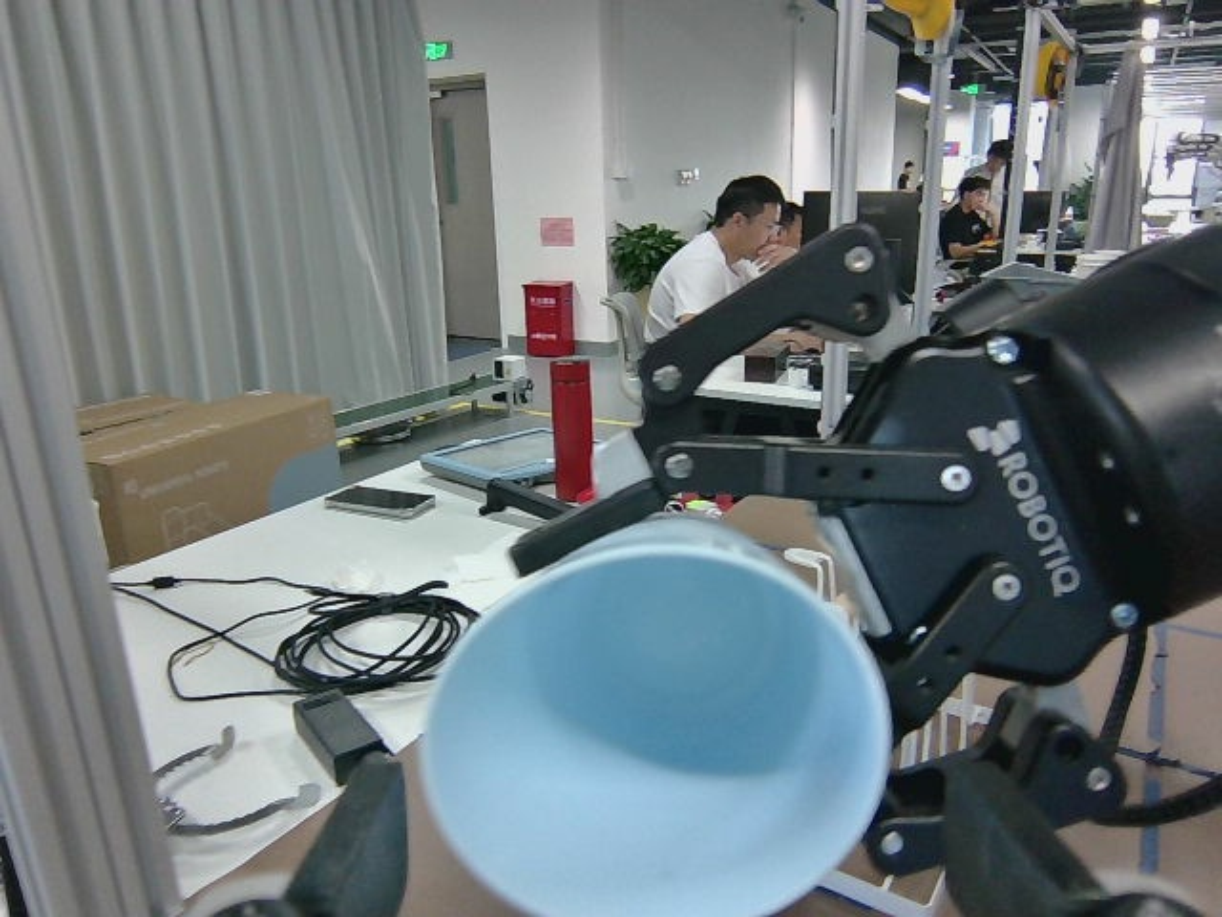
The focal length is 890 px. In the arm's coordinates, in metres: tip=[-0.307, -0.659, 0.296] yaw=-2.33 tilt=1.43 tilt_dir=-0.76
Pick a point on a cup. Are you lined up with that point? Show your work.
Cup: pixel (659, 726)
Going straight down, the gripper lands at: (684, 779)
Error right in the picture ≈ -0.002 m
Error up in the picture ≈ 0.053 m
Picture right, in the arm's axes = (cos(yaw), sin(yaw)) = (cos(-2.33), sin(-2.33)) = (-0.688, -0.725)
Picture up, in the arm's axes = (-sin(yaw), cos(yaw)) = (0.725, -0.688)
Move = error right × picture right + error up × picture up = -0.002 × (-0.688, -0.725) + 0.053 × (0.725, -0.688) = (0.040, -0.035) m
Target = tip + move = (-0.307, -0.659) + (0.040, -0.035) = (-0.267, -0.694) m
Distance to move = √(0.040² + (-0.035)²) = 0.053 m
Lined up (within 0.02 m)? 0.053 ≥ 0.02, so no
